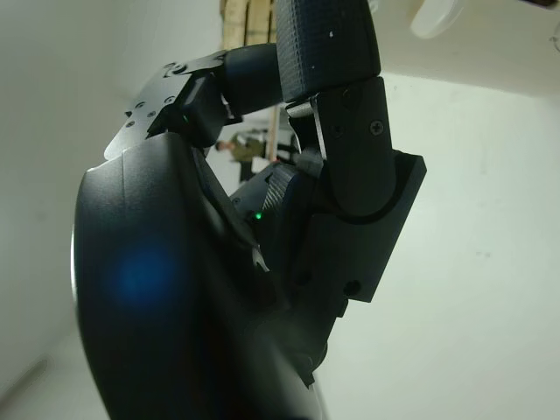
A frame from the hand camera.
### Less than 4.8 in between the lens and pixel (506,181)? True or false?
False.

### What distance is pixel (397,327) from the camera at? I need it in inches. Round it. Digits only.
14

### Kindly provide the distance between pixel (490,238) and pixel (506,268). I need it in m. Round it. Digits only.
0.03

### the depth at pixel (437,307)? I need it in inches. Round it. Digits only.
11

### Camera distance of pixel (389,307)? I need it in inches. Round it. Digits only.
14

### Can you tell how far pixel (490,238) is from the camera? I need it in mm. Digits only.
215

